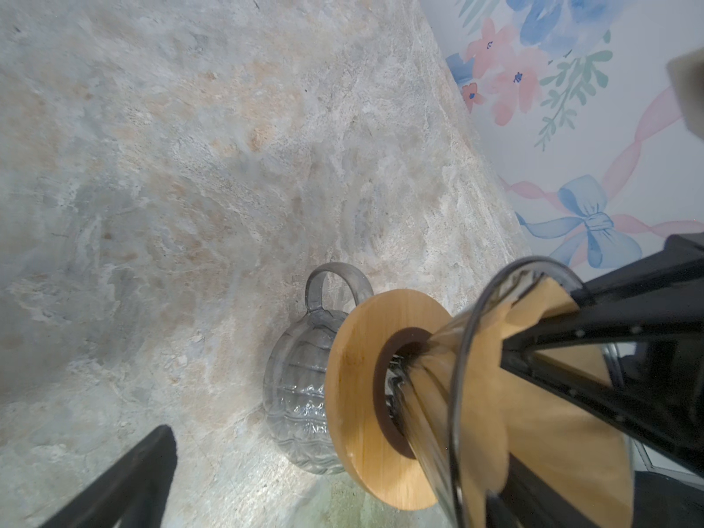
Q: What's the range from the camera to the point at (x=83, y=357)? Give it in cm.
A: Roughly 15.8cm.
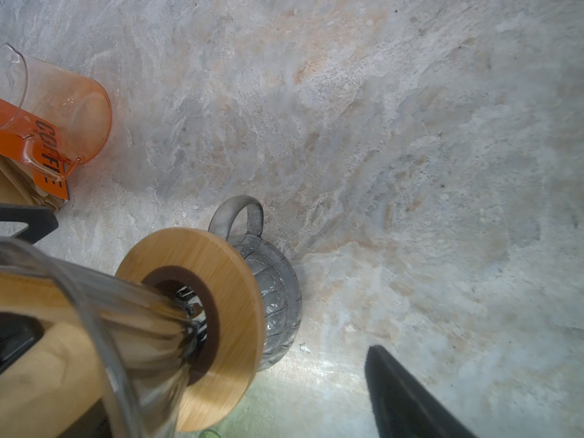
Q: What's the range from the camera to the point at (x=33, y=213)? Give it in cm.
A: Roughly 14.7cm.
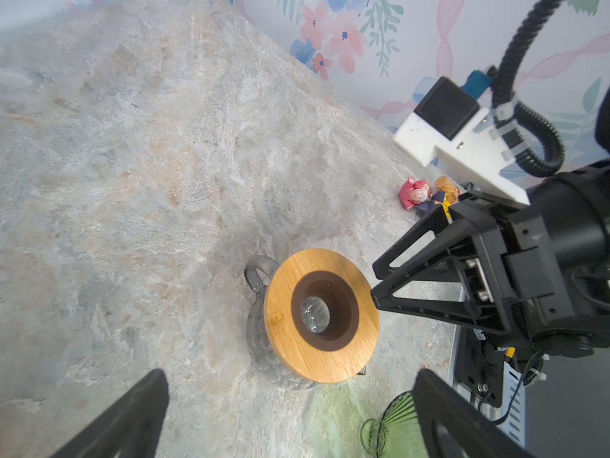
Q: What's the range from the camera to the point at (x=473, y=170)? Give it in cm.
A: Roughly 16.9cm.
